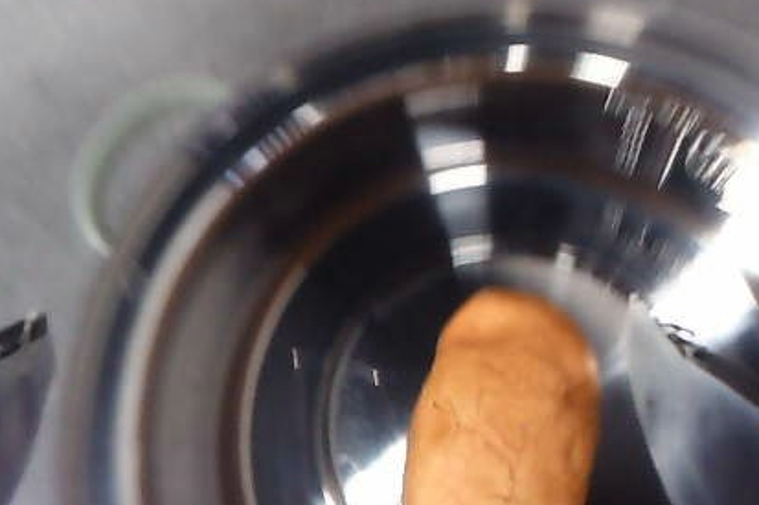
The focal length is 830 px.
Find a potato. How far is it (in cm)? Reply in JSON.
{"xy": [502, 437], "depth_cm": 22.8}
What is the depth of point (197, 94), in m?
0.276
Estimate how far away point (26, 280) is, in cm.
40.8
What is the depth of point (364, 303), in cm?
32.8
